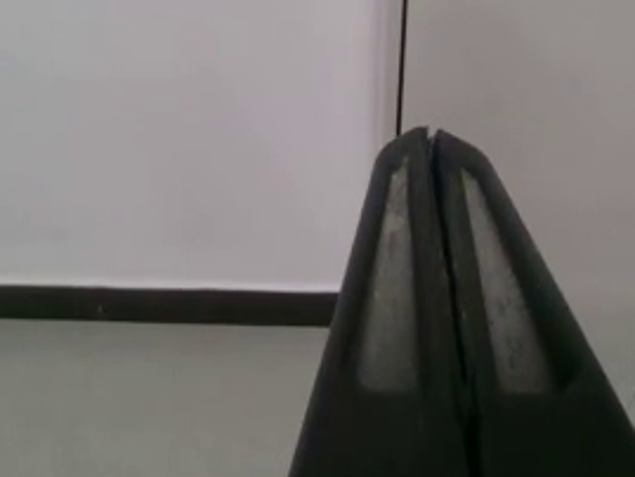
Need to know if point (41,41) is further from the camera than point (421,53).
yes
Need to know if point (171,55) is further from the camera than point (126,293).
no
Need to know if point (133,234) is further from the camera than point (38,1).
yes
